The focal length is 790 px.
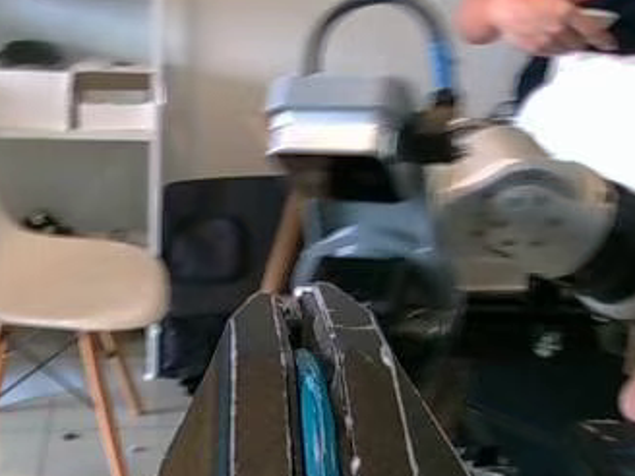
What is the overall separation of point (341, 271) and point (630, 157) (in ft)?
2.833

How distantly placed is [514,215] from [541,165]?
24 mm

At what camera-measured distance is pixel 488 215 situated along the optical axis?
13.58 inches

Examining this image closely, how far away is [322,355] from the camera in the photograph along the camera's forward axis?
88 millimetres

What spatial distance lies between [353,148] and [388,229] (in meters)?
0.046

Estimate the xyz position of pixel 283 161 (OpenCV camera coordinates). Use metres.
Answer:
(-0.012, -0.027, 0.275)

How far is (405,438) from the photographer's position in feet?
0.255

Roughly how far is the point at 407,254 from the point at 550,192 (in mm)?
90

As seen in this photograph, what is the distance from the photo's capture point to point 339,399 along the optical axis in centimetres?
8.0

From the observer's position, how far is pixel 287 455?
0.073 meters

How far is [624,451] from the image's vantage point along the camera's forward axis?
1.067 m

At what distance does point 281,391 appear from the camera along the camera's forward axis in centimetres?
8.0

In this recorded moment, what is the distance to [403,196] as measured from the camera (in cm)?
29.2

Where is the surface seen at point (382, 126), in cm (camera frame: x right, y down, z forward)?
(2.1, -3.8, 26.6)

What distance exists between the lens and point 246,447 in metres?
0.072

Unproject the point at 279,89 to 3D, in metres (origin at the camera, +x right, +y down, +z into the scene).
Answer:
(-0.013, -0.052, 0.274)
